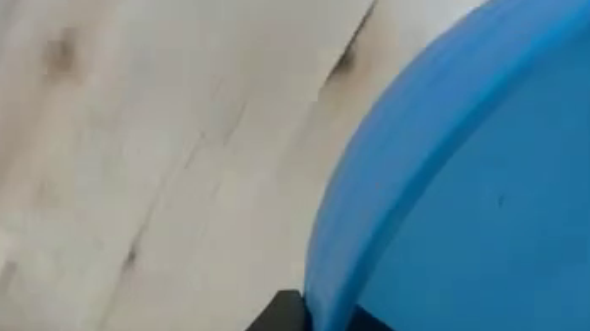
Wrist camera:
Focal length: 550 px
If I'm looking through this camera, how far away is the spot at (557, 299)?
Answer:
approx. 0.14 m
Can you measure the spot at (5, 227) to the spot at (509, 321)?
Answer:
approx. 0.22 m
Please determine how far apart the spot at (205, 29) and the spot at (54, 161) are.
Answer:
approx. 0.09 m
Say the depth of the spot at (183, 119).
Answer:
approx. 0.25 m
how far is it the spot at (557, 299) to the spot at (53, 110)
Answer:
approx. 0.20 m
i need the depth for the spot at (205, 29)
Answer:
approx. 0.24 m
